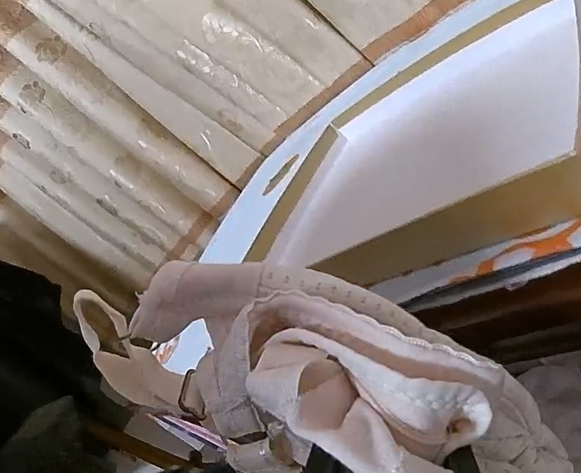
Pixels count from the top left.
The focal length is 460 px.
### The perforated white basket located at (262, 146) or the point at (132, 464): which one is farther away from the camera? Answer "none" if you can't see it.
none

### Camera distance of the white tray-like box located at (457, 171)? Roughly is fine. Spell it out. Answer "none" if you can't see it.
twenty-six centimetres

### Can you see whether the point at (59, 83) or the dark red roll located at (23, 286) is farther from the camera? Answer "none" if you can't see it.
none

